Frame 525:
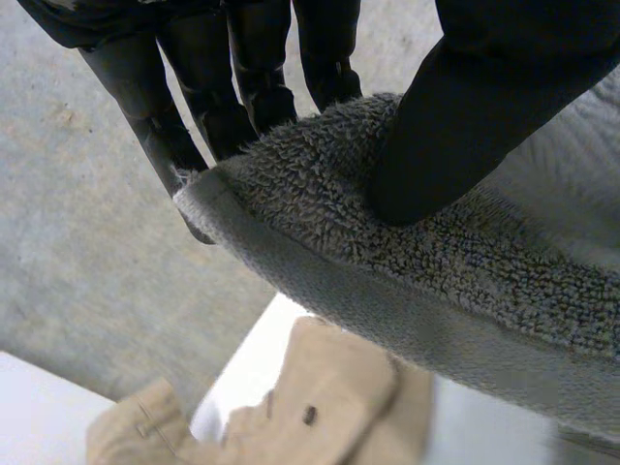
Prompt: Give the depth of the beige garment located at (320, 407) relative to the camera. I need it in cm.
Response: 31.5

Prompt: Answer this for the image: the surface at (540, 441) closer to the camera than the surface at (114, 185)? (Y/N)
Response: Y

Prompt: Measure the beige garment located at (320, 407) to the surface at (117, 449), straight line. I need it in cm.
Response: 22.9

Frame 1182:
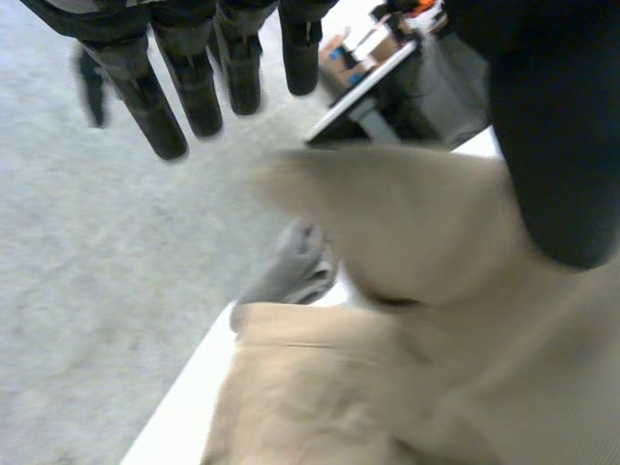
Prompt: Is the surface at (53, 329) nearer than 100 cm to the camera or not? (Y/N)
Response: Y

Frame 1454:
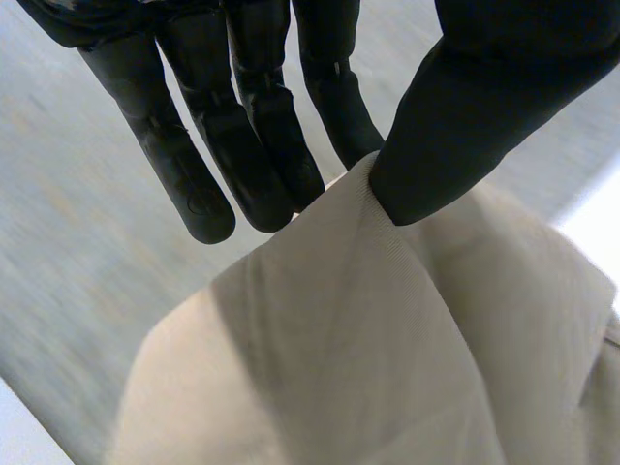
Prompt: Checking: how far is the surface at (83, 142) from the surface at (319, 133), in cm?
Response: 39.0

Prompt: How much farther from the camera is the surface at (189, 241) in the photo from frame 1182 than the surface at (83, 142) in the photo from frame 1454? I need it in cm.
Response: 31.8

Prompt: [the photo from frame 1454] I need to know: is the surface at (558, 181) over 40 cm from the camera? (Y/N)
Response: Y

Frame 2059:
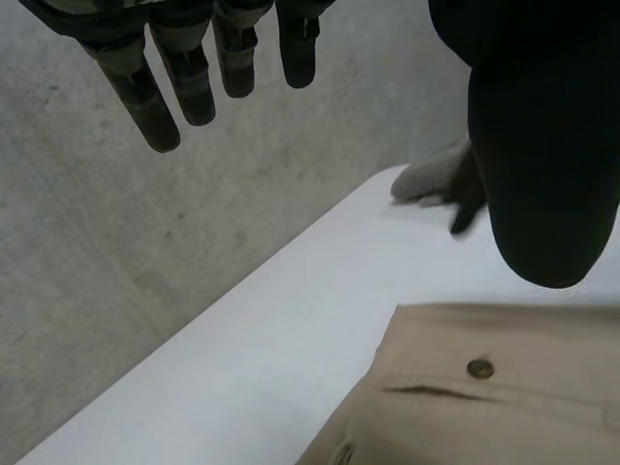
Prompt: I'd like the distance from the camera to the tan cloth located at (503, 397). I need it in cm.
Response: 26.6

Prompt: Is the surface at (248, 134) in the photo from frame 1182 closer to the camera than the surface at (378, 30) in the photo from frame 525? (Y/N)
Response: N

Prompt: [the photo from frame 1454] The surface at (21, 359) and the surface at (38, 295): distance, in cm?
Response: 9.7

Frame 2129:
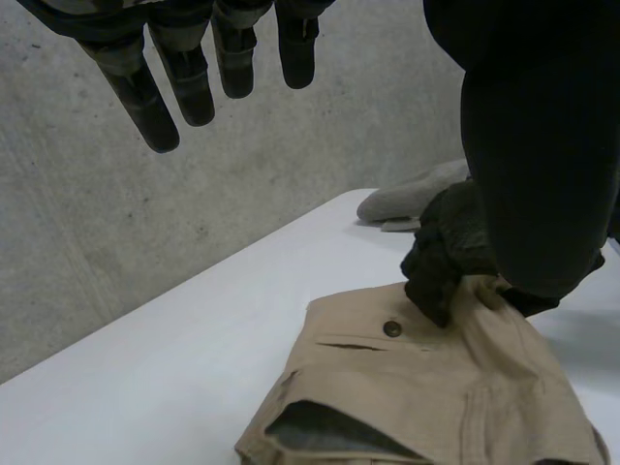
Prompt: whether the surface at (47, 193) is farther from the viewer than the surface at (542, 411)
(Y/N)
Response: Y

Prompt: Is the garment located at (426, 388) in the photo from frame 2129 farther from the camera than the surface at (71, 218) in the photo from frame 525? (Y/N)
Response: N

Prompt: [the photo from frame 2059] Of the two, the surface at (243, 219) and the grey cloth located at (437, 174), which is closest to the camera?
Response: grey cloth located at (437, 174)

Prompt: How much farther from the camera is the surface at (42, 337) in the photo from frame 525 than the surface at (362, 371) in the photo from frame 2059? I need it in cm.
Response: 18.2

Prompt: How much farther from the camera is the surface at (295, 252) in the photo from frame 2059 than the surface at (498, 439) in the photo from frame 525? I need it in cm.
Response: 51.7

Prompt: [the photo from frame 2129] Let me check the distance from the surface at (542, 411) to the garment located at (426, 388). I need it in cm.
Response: 7.7

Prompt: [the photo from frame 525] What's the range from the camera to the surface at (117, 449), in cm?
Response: 38.4

